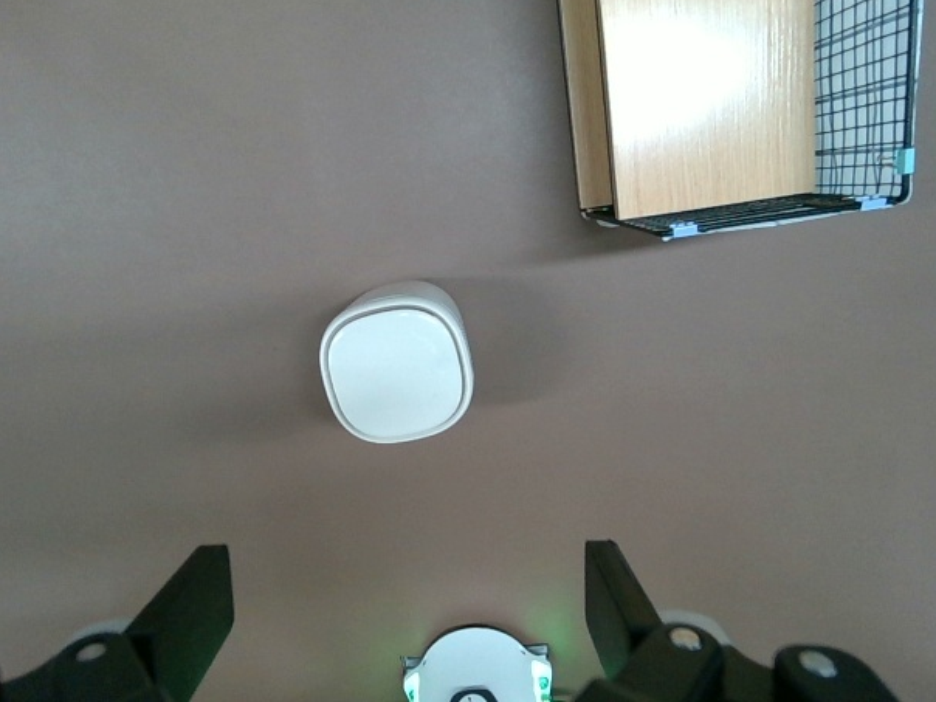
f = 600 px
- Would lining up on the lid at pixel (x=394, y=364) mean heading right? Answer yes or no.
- no
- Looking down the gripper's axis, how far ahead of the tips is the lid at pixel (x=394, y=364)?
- Roughly 38 cm.
